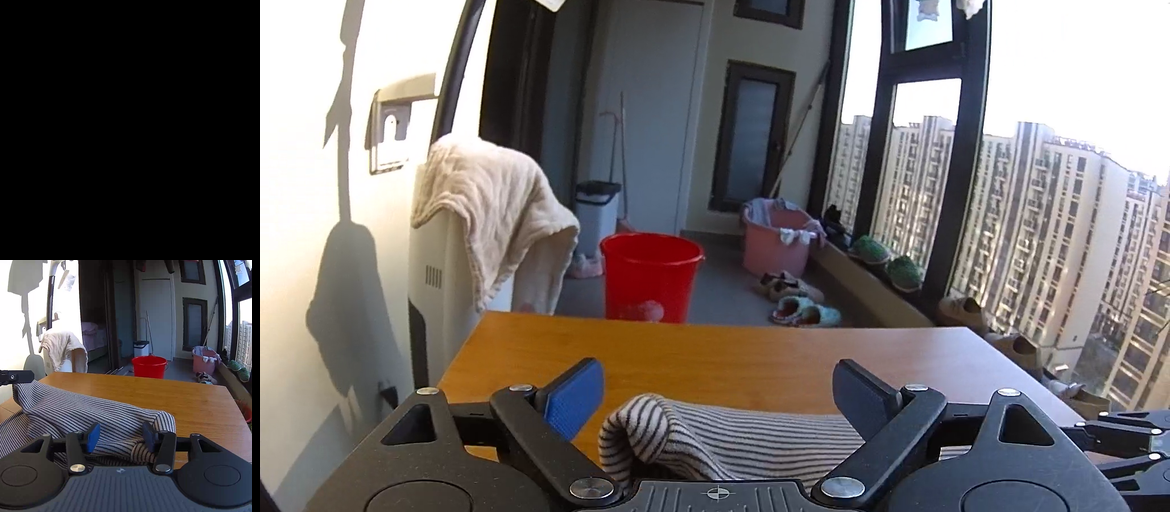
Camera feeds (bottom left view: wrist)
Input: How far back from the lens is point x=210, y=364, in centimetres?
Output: 168.9 centimetres, roughly.
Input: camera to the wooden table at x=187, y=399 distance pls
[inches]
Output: I'd say 11.7 inches.
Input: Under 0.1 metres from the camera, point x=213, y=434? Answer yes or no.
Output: No.
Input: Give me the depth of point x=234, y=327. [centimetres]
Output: Its depth is about 134.6 centimetres.
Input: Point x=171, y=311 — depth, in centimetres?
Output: 213.1 centimetres or so.
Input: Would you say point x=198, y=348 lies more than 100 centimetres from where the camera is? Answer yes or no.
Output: Yes.
